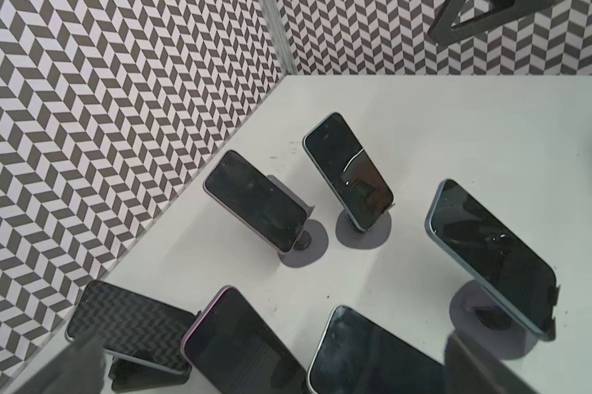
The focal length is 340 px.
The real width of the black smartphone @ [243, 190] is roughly seven centimetres.
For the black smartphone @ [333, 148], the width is seven centimetres.
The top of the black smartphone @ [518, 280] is fourteen centimetres above the table.
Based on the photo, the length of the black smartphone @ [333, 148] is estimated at fifteen centimetres.
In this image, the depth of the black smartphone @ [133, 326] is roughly forty-two centimetres.
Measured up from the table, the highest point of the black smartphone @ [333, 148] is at sixteen centimetres.
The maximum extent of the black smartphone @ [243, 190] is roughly fifteen centimetres.
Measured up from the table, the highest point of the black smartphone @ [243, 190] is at sixteen centimetres.
